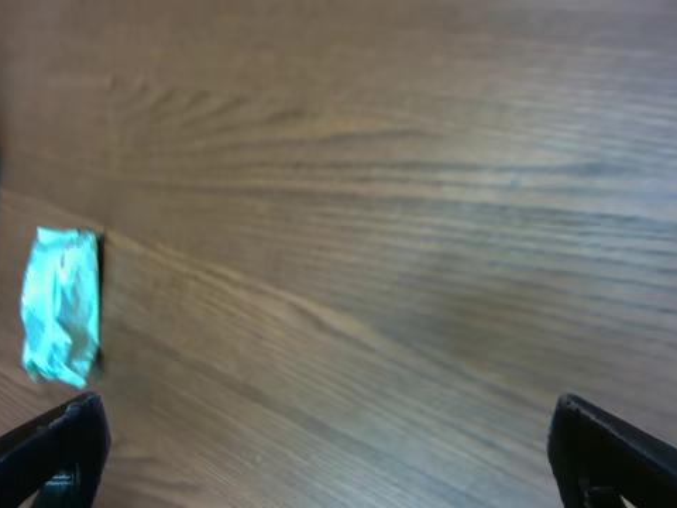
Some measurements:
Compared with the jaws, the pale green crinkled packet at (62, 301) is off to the left.
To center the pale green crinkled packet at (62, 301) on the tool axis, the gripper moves 21.0 centimeters left and 11.4 centimeters down.
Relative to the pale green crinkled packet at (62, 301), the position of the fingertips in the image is lower.
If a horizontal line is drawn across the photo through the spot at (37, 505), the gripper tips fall above it.
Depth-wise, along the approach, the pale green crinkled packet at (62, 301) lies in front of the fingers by 23.9 centimeters.
